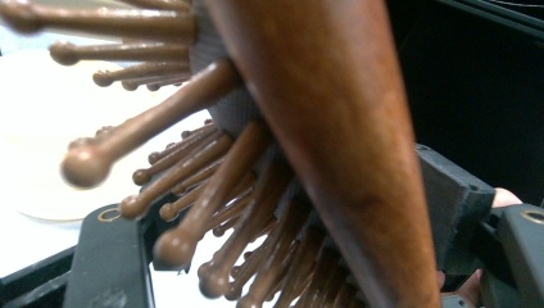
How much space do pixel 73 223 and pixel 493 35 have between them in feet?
3.801

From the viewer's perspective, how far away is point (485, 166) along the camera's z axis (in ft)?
3.225

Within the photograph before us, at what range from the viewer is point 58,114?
30.0 centimetres

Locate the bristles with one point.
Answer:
[193, 191]

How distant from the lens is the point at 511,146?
0.926 m

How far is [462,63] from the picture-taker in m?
0.933

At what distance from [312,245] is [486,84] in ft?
3.711

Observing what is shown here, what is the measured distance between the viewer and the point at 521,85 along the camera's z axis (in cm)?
86.6

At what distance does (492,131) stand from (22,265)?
1204mm

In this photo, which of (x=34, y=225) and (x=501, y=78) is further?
(x=501, y=78)

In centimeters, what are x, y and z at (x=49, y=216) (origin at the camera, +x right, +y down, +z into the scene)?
(-16.1, 4.6, 20.0)

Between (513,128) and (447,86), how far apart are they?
245 mm

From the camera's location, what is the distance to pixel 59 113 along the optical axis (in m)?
0.302

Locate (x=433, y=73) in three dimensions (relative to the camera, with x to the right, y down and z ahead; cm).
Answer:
(58.2, -28.5, 99.0)

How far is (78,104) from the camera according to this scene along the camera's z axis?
328 millimetres

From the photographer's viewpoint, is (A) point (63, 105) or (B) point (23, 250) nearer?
(B) point (23, 250)

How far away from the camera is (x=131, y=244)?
61mm

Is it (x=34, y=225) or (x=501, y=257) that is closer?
(x=501, y=257)
